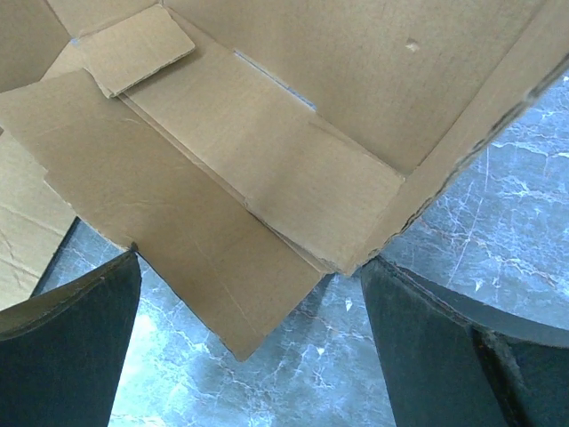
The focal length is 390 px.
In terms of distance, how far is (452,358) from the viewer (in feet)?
0.275

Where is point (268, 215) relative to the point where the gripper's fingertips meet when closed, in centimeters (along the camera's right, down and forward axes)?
(0.6, -1.6, 2.5)

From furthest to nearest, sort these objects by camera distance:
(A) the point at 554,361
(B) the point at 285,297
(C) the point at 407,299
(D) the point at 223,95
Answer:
(D) the point at 223,95 > (B) the point at 285,297 > (C) the point at 407,299 > (A) the point at 554,361

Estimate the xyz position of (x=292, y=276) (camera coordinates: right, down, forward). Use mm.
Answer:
(3, 27, 169)

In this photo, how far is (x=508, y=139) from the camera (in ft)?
0.632

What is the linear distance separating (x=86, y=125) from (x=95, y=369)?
0.116m

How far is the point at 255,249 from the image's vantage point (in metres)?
0.169

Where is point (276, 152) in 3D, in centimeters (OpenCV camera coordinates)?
(-0.4, -2.9, 18.1)

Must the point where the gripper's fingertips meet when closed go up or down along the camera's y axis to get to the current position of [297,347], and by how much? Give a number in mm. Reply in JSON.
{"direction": "down", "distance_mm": 43}

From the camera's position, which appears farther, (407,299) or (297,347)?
(297,347)

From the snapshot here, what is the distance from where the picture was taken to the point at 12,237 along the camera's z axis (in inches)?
7.27

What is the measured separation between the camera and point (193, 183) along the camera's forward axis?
0.583 ft

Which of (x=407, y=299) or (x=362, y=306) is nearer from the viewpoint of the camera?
(x=407, y=299)

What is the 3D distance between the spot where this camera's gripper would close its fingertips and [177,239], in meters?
0.036

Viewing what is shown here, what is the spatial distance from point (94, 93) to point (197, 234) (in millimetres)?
89

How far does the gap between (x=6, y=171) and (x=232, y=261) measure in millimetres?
133

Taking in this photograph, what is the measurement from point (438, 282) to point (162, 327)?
130mm

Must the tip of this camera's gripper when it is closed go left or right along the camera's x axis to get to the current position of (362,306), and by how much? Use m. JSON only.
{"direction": "right", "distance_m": 0.048}

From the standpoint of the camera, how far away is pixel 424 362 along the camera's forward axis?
9.8 cm

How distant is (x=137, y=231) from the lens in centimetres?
15.9

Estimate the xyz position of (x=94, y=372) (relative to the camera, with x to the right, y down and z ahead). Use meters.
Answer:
(-0.053, 0.044, 0.102)

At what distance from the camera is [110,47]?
7.16 inches

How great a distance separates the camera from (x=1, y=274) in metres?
0.179

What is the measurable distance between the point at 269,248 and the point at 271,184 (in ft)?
0.097

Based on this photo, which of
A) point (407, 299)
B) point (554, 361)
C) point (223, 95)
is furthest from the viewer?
point (223, 95)

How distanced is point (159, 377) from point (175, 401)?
1.3 centimetres
